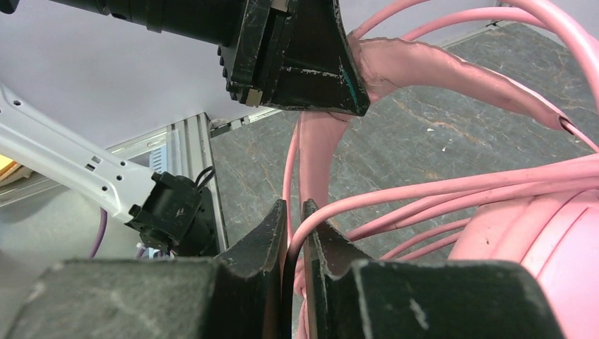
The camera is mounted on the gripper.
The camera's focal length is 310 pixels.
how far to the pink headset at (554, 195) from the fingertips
10.3 cm.
